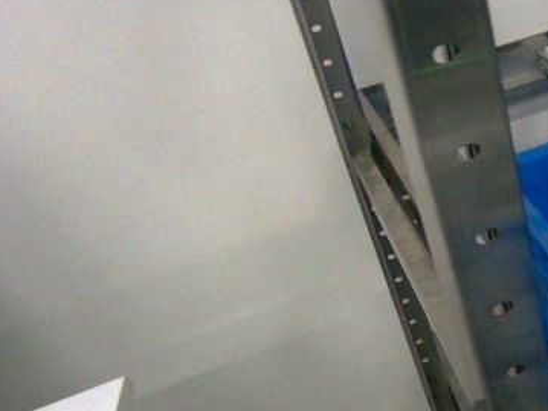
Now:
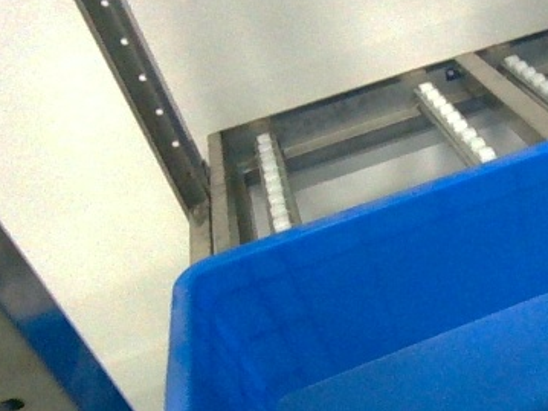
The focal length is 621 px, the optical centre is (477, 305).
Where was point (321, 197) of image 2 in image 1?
hidden
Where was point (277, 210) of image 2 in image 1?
hidden
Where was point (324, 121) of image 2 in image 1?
hidden
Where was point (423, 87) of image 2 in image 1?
out of view
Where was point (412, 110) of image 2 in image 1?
[536, 73]
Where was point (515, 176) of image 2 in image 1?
out of view
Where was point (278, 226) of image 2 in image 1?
hidden
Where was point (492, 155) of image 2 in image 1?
out of view
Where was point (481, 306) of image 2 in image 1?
out of view
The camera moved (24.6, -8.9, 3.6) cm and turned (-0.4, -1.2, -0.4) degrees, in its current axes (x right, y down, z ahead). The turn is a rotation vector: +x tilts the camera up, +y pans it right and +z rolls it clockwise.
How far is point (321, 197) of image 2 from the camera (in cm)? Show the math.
In image 1: hidden, so can't triangulate
Estimated depth ≈ 108.6 cm
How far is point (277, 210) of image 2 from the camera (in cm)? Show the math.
In image 1: hidden, so can't triangulate
Estimated depth ≈ 83.3 cm
